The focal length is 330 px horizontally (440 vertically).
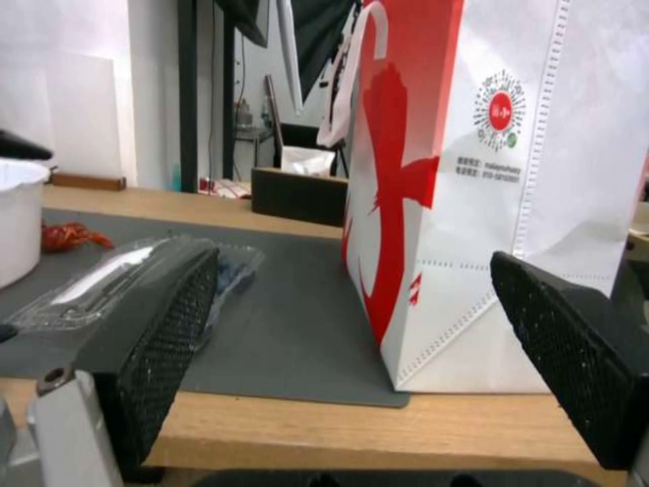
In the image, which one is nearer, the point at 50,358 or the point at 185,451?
the point at 185,451

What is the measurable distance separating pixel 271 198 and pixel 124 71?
1.439 ft

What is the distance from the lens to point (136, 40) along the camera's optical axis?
812 mm

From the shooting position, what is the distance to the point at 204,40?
1043 mm

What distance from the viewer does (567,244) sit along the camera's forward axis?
0.273 metres

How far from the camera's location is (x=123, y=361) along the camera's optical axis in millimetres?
68

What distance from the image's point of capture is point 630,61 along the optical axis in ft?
0.809

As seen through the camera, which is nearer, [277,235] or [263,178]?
[277,235]

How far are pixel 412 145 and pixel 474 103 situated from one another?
2.01 inches

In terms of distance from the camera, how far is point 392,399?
0.931 feet

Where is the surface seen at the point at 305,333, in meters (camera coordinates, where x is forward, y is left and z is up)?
(0.362, 0.021, -0.071)

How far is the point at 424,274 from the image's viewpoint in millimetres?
265

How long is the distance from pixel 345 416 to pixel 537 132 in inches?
8.90

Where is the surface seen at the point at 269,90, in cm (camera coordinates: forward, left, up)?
(265.4, 44.6, 95.8)

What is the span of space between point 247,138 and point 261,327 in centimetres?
165.9

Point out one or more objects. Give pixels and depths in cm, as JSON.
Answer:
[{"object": "container", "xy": [233, 270], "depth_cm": 44.7}, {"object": "bag", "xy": [499, 189], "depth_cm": 25.7}]

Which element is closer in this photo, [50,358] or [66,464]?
[66,464]

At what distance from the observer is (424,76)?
252 millimetres
